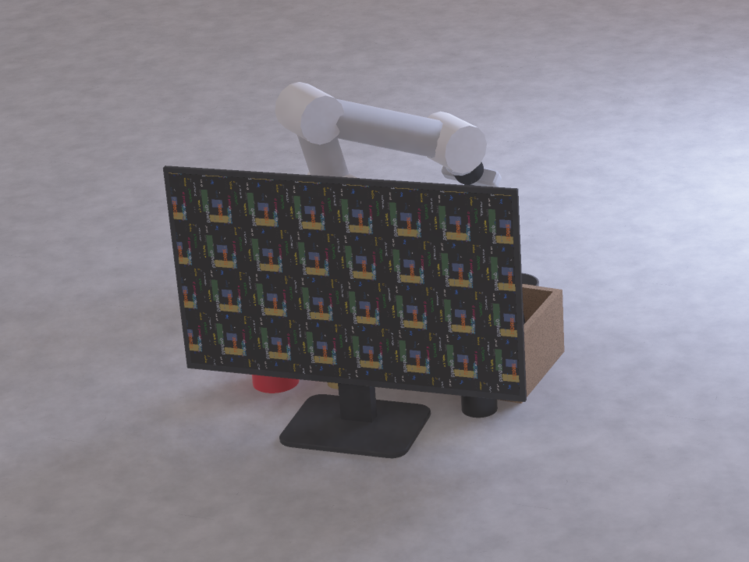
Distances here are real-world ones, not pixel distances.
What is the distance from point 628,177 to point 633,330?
72.0cm

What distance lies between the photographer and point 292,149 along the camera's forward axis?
14.512 ft

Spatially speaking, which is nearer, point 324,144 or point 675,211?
point 324,144

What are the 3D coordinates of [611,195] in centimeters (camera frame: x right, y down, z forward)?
(48.8, -17.6, 405.6)

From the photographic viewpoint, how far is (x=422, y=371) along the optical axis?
314.4 centimetres

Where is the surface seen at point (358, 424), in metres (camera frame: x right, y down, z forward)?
(-0.026, 0.235, 3.228)

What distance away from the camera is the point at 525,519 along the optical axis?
294.7 centimetres

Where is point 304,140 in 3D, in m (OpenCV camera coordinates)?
(-0.127, -0.256, 3.573)

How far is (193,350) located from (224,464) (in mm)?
221

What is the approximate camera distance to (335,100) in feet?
11.599

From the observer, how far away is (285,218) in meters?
3.107

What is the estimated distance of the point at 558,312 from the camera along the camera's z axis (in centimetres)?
338.0

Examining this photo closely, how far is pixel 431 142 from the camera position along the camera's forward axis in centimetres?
359.3

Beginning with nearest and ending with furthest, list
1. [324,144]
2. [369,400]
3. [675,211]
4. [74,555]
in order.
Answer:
1. [74,555]
2. [369,400]
3. [324,144]
4. [675,211]

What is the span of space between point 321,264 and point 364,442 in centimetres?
30.0

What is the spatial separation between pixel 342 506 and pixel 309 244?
41.9cm

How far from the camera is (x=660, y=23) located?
507.2cm

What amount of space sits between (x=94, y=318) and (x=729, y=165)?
54.94 inches

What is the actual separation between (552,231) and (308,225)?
93.3 cm

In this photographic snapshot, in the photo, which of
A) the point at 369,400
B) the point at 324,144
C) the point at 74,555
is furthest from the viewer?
the point at 324,144

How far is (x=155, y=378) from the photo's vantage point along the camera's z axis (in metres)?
3.446

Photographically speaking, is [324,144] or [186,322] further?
[324,144]
